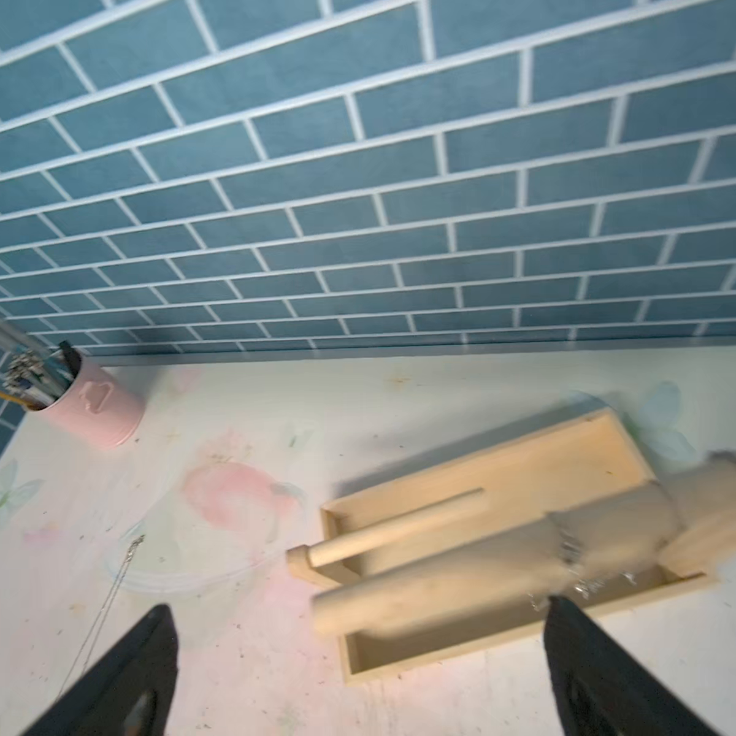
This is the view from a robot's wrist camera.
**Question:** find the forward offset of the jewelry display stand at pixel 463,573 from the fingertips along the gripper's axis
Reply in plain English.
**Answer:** The remaining forward travel before the fingers are even with the jewelry display stand at pixel 463,573 is 0.063 metres.

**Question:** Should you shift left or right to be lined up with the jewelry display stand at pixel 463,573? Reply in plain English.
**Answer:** Compared with the jaws, the jewelry display stand at pixel 463,573 is off to the right.

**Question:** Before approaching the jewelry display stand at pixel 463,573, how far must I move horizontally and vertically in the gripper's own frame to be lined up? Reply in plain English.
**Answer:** In gripper coordinates, pointing the fingers straight at the jewelry display stand at pixel 463,573 calls for a shift of 0.048 metres to the right and 0.061 metres down.

